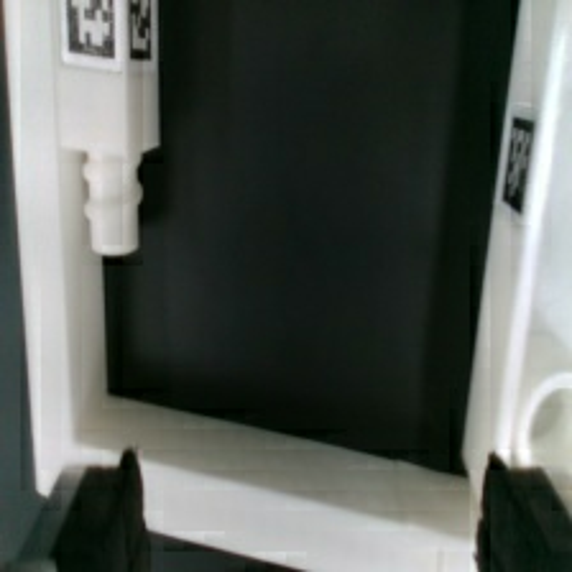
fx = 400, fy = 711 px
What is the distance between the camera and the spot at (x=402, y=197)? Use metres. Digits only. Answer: 0.181
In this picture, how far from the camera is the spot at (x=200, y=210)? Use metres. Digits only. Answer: 0.193
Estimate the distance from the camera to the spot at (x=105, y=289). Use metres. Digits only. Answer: 0.204
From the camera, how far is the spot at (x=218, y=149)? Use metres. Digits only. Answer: 0.187
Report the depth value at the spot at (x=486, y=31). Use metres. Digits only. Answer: 0.167
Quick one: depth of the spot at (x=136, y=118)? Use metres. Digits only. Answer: 0.167
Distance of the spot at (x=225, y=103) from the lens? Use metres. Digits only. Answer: 0.184
